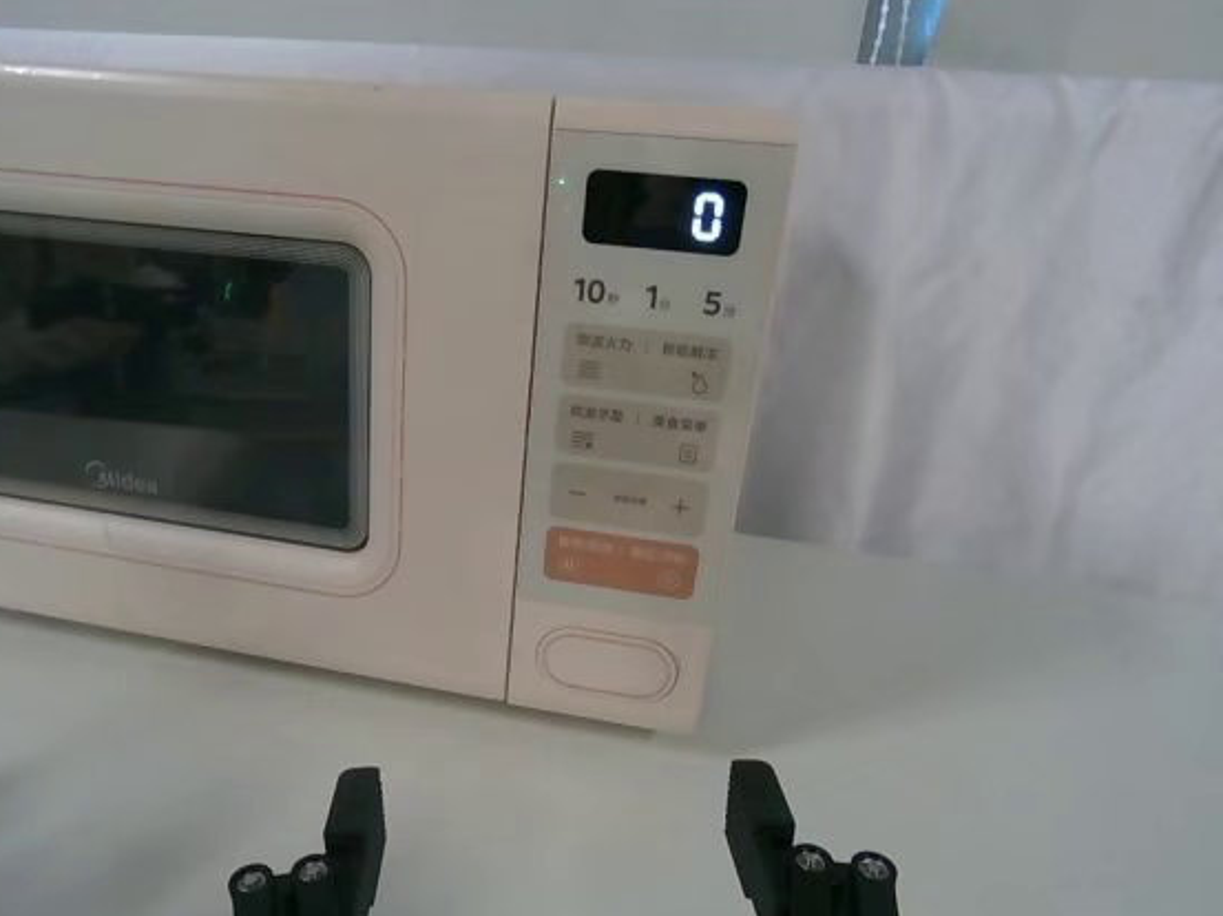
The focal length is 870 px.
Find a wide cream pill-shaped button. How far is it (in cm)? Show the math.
Pixel: (609, 662)
Endpoints: (537, 654), (677, 674)
Apparent size = sqrt((677 - 537)^2 + (674 - 654)^2) = 141 px
Physical size ≈ 5.7 cm
Distance = focal length * physical size / apparent size = 870 * 5.7 / 141 = 35.2 cm
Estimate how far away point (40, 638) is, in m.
0.410
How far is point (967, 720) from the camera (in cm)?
41.1
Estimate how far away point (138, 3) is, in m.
0.851
